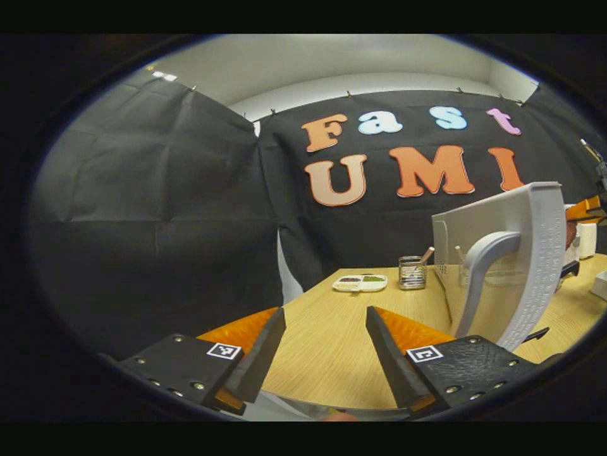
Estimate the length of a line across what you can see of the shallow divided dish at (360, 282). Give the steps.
Physical span ≈ 17.3 cm
Opposite edges: (332, 283), (387, 283)
Span in pixels = 387 − 332 = 55 px
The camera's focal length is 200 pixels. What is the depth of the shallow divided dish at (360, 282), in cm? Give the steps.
Distance from the camera = focal length × physical span ÷ span in pixels = 200 × 17.3 ÷ 55 = 62.9 cm
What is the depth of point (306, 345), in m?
0.285
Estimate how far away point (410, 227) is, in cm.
88.2
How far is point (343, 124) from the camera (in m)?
1.101
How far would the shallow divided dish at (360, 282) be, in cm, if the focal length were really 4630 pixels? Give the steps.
Distance from the camera = focal length × physical span ÷ span in pixels = 4630 × 17.3 ÷ 55 = 1456.3 cm
